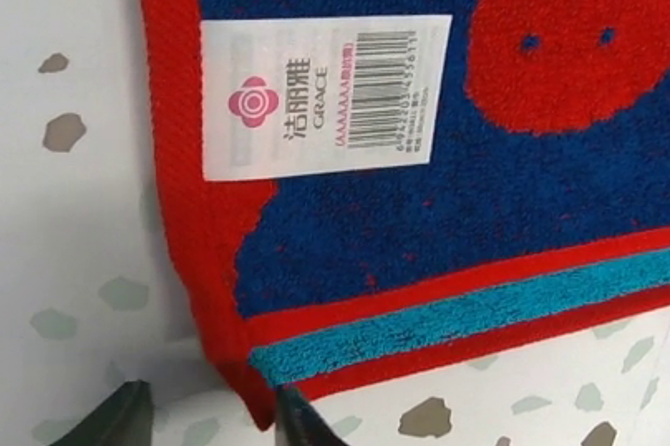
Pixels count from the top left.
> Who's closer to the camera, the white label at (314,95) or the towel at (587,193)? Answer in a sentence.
It looks like the white label is nearer.
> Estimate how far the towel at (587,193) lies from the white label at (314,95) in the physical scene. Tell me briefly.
~7.9 cm
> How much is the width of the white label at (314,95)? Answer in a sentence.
That'd be about 3.0 cm.
